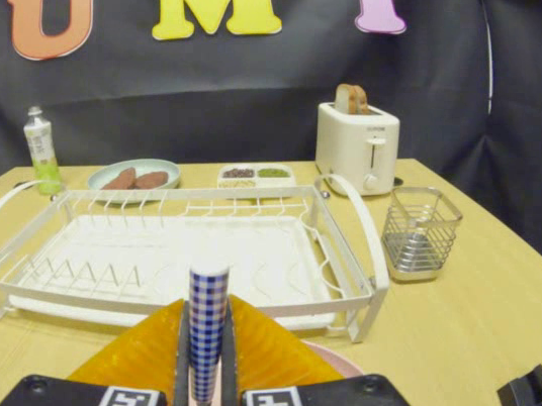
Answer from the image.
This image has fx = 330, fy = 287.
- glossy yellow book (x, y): not visible
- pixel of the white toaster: (x=357, y=145)
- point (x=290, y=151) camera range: 89.0cm
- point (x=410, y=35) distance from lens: 77.3cm
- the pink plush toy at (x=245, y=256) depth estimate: no pink plush toy in this image
